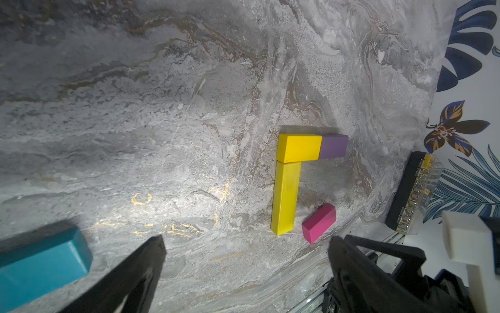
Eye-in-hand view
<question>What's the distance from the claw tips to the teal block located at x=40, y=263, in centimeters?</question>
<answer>Close to 13.0 cm.</answer>
